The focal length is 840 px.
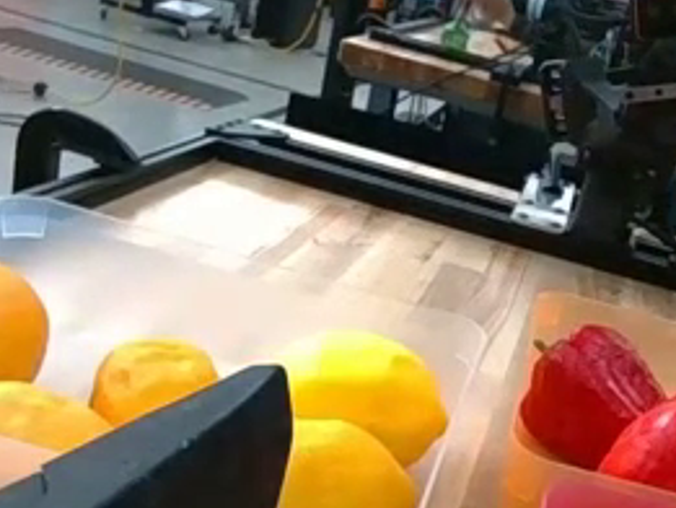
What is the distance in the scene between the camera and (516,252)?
0.732 meters

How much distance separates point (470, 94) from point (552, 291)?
1203 mm

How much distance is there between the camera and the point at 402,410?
36.8 centimetres

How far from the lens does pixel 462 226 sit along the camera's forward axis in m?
0.764

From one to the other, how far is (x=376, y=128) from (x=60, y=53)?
11.315 feet

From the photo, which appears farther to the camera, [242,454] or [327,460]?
[327,460]

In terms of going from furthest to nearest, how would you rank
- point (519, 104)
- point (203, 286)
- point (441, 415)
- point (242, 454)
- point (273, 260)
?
point (519, 104), point (273, 260), point (203, 286), point (441, 415), point (242, 454)

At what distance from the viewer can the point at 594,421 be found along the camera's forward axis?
0.402 m

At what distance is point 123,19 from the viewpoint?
566.0 centimetres

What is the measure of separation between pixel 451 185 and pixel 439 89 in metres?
0.997

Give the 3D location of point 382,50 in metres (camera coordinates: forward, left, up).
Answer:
(1.803, -0.097, 0.430)

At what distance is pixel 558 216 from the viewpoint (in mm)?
774

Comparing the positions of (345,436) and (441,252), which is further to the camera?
(441,252)

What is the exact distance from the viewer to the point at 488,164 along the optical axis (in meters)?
1.728

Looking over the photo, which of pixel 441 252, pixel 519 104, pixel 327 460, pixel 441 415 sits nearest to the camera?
pixel 327 460

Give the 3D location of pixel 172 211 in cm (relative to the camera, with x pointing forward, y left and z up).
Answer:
(68.0, 12.0, 3.2)

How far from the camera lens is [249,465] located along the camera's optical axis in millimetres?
99

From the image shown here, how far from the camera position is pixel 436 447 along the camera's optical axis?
416mm

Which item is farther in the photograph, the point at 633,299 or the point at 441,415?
the point at 633,299

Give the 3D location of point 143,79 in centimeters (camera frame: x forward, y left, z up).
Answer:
(462.6, 95.6, 89.3)

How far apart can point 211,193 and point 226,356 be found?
0.275m

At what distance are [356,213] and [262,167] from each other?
0.368 ft

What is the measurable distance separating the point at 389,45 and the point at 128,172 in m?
1.279
